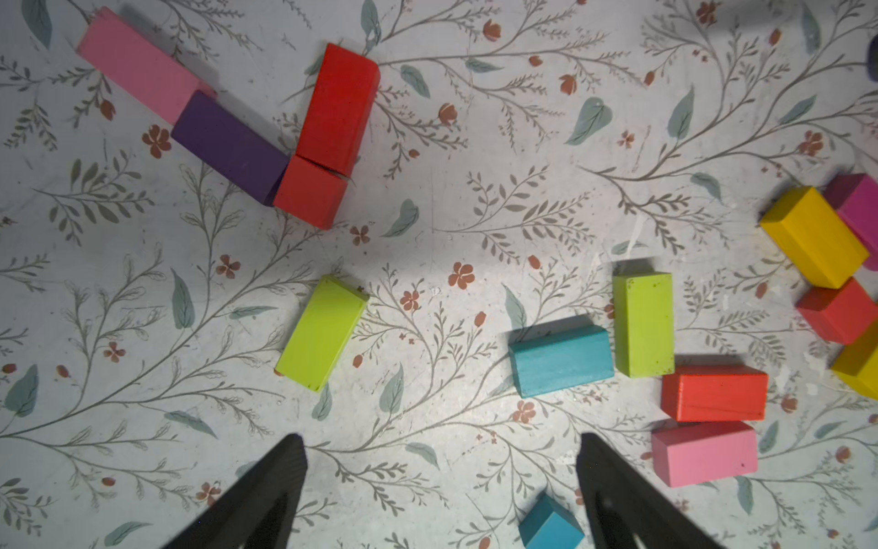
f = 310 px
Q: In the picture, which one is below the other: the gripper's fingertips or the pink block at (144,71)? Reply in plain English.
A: The gripper's fingertips appear below the pink block at (144,71) in the picture.
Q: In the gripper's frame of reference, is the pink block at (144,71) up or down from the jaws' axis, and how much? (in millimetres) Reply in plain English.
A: The TCP, moving up or down in the gripper's frame to center on the pink block at (144,71), needs to go 105 millimetres up.
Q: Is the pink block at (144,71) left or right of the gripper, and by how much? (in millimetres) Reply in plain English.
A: Laterally, the pink block at (144,71) lies away from the gripper tips by 158 millimetres left.
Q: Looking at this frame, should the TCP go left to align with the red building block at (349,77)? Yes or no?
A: Yes
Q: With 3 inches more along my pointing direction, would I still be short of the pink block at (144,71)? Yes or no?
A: Yes
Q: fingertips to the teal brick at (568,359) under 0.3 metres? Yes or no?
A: Yes
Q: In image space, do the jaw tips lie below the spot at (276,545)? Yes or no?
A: No.
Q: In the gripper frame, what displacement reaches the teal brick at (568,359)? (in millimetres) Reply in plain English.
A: Measured from the fingertips in the gripper's frame, the teal brick at (568,359) lies 80 millimetres right, 41 millimetres down and 84 millimetres forward.
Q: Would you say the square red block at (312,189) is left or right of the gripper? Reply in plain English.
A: Relative to the end effector, the square red block at (312,189) falls on the left.
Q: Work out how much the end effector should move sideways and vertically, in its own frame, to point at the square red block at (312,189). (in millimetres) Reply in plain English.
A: The alignment correction needed for the square red block at (312,189) in the tool frame is 71 millimetres left and 50 millimetres up.
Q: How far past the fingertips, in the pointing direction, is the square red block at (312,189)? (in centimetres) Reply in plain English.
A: Projected onto the approach axis, the distance from the fingertips to the square red block at (312,189) comes to 11.2 centimetres.
